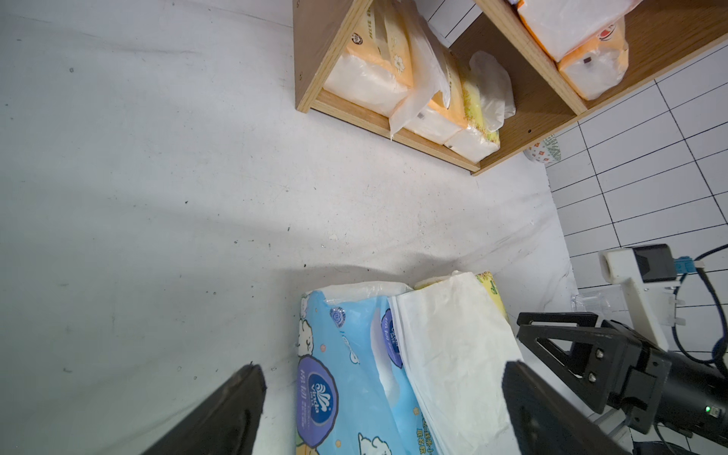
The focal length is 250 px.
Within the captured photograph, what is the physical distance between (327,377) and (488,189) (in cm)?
42.7

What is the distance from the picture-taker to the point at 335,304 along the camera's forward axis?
190 mm

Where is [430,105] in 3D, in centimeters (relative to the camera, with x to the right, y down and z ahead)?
(6.5, -13.0, 28.9)

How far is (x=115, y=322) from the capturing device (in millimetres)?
143

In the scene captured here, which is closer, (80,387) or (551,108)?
(80,387)

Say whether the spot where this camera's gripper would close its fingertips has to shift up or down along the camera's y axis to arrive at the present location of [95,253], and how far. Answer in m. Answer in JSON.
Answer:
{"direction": "up", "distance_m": 0.037}

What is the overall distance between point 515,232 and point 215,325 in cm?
50.6

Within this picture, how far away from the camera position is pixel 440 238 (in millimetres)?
345

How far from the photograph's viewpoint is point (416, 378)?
0.20m

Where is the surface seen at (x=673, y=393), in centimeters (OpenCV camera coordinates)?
(24.5, 12.6, 20.7)

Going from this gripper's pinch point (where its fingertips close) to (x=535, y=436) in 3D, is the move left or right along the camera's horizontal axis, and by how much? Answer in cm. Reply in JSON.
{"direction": "right", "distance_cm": 4.7}

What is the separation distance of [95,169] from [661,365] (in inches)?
16.90

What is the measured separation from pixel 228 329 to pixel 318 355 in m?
0.07

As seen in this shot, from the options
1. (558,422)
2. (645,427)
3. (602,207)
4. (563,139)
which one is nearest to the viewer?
(558,422)

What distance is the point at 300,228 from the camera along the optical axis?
0.23 metres

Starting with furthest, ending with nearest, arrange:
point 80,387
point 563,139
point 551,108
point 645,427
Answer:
point 563,139 > point 551,108 > point 645,427 > point 80,387

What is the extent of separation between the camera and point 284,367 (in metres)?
0.19

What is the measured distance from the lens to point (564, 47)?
235mm

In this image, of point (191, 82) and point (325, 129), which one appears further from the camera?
point (325, 129)

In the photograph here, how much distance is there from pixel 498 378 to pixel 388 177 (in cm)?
22.0

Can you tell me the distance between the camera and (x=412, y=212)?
1.060 feet

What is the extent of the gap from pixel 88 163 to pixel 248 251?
10.2cm

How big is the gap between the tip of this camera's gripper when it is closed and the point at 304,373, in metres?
0.09

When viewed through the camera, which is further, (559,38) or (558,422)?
(559,38)

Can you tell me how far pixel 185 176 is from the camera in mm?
183

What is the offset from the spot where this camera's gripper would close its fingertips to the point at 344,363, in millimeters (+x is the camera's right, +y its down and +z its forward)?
(-18, 29, 65)

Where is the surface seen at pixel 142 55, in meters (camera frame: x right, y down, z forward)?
(-0.170, -0.119, 0.187)
